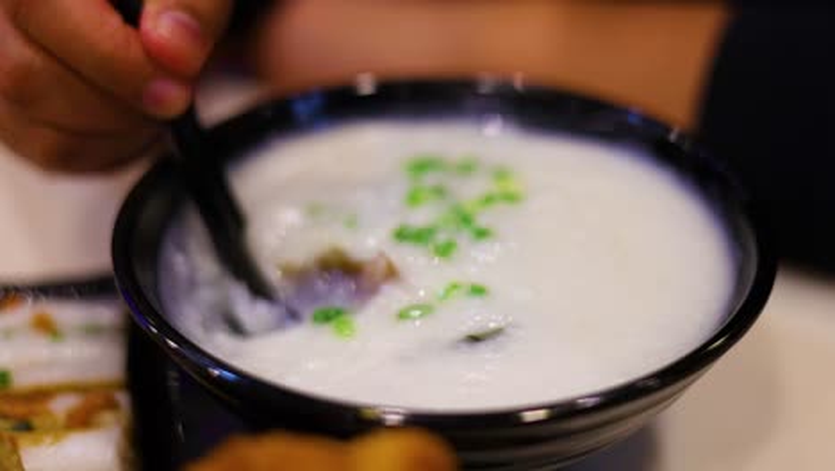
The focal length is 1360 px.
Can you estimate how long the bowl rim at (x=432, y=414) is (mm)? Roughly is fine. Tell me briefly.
I'd put the bowl rim at (x=432, y=414) at 155 millimetres.

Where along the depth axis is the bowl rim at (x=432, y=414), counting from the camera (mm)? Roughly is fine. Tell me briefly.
Roughly 300 millimetres.

